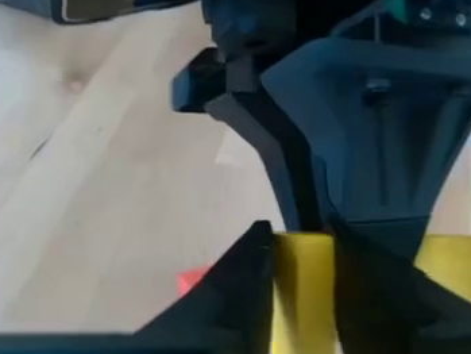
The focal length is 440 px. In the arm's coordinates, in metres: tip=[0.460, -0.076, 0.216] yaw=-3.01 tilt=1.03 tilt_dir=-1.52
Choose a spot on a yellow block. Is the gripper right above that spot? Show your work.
Yellow block: pixel (305, 330)
Where the gripper would land: (302, 248)
Error right in the image ≈ 0.000 m
Error up in the image ≈ -0.019 m
Image right, in the arm's axes = (cos(yaw), sin(yaw)) = (cos(-3.01), sin(-3.01)) = (-0.991, -0.131)
Image up, in the arm's axes = (-sin(yaw), cos(yaw)) = (0.131, -0.991)
Move = error right · image right + error up · image up = 0.000 · (-0.991, -0.131) + (-0.019) · (0.131, -0.991) = (-0.002, 0.019) m
Target = tip + move = (0.460, -0.076) + (-0.002, 0.019) = (0.458, -0.057) m
Length of the move = √((-0.002)² + 0.019²) = 0.019 m
Lined up (within 0.02 m)? 0.019 < 0.02, so yes
